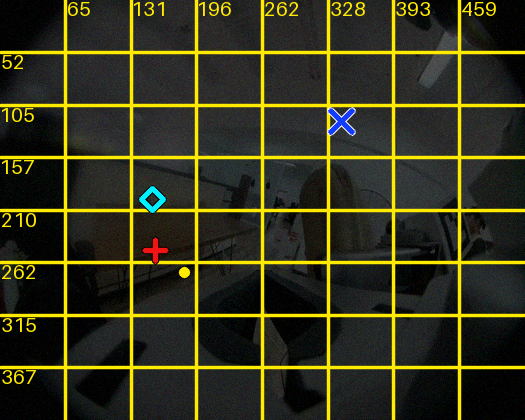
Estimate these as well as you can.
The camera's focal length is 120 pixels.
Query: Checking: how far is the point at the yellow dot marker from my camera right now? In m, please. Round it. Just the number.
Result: 1.10
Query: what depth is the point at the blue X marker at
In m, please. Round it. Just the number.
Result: 1.47
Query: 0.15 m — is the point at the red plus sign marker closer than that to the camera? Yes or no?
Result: no
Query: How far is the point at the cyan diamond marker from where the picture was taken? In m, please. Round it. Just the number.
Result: 0.60
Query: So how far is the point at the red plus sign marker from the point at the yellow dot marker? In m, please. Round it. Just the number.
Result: 1.05
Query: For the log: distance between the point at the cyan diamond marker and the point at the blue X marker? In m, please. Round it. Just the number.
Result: 2.43
